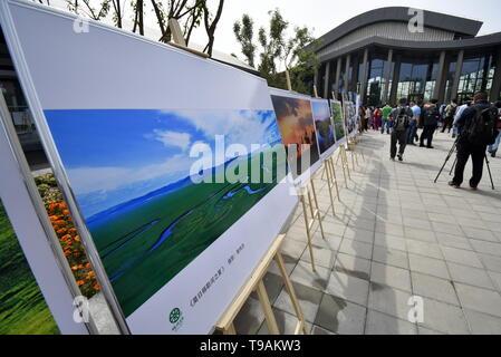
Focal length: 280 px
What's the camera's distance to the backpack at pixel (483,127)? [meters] 4.73 meters or so.
